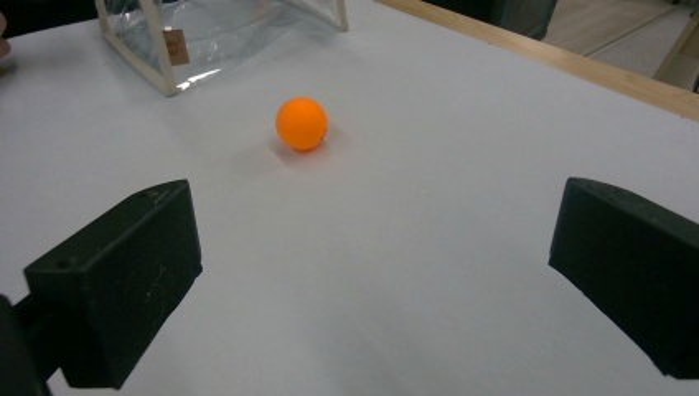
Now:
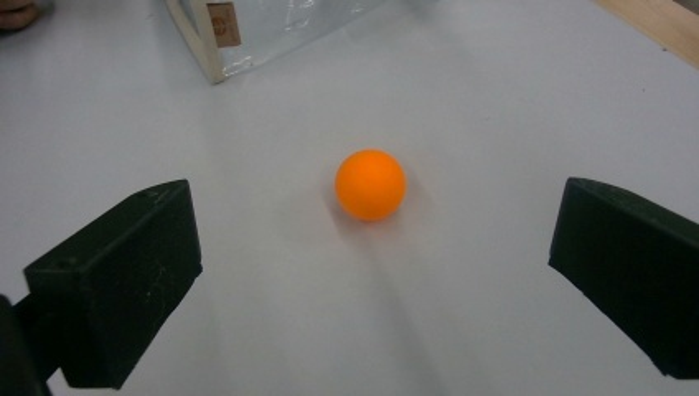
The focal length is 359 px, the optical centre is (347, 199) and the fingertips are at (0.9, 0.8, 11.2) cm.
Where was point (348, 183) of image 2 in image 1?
[285, 121]
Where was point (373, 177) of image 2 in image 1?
[302, 113]
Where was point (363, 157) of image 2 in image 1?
[294, 102]
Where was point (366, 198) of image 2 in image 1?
[299, 127]
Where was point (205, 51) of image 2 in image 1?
[159, 73]
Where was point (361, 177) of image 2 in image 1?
[293, 114]
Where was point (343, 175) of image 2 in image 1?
[280, 117]
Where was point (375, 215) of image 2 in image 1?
[306, 144]
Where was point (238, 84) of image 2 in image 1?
[189, 96]
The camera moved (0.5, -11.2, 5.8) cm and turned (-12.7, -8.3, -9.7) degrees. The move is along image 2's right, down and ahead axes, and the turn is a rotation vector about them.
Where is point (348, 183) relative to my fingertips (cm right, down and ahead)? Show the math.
Match in image 1: (285, 121)
Lens distortion: small
Corrected for the turn = (285, 121) rotated by (12.7, 8.3, 9.7) degrees = (357, 28)
Shift in y = 28 − 183 = -155 px
Pixels from centre = 28 − 199 = -171 px
Depth = (focal length × move down − pixels from centre × move ahead) ÷ shift = (359 × (-11.2) − (-171) × 5.8) ÷ (-155) = (-4020.8 − (-991.8)) ÷ (-155) = -3029 ÷ (-155) = 19.5 cm
Right of the camera = (x − centre x) × depth ÷ focal length = (348 − 347) × 19.5 ÷ 359 = 0.1 cm
Down from the camera = (y − centre y) × depth ÷ focal length = (183 − 199) × 19.5 ÷ 359 = -0.9 cm
From the fingertips = (right, down, depth) − fingertips = (0.1, -0.9, 19.5) − (0.9, 0.8, 11.2) = (-0.8, -1.7, 8.3) cm
Between the fingers? no
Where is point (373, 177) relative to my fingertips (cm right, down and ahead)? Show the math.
Match in image 1: (302, 113)
Lens distortion: small
Corrected for the turn = (302, 113) rotated by (12.7, 8.3, 9.7) degrees = (376, 21)
Shift in y = 21 − 177 = -156 px
Pixels from centre = 21 − 199 = -178 px
Depth = (focal length × move down − pixels from centre × move ahead) ÷ shift = (359 × (-11.2) − (-178) × 5.8) ÷ (-156) = (-4020.8 − (-1032.4)) ÷ (-156) = -2988.4 ÷ (-156) = 19.2 cm
Right of the camera = (x − centre x) × depth ÷ focal length = (373 − 347) × 19.2 ÷ 359 = 1.4 cm
Down from the camera = (y − centre y) × depth ÷ focal length = (177 − 199) × 19.2 ÷ 359 = -1.2 cm
From the fingertips = (right, down, depth) − fingertips = (1.4, -1.2, 19.2) − (0.9, 0.8, 11.2) = (0.5, -2.0, 8.0) cm
Between the fingers? no
